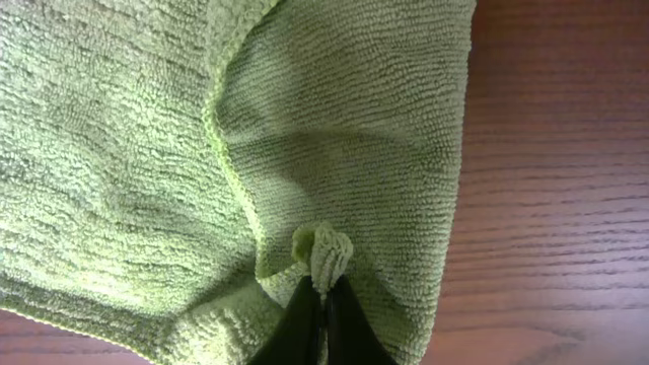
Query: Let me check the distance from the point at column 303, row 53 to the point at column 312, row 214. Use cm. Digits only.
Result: 5.2
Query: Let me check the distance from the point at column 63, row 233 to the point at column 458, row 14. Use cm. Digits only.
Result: 15.2
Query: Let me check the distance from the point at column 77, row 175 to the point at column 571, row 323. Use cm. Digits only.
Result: 22.8
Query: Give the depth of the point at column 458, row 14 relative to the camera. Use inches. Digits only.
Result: 3.8
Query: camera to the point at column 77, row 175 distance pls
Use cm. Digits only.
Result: 11.2
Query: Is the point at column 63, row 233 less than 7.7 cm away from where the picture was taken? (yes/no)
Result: No.
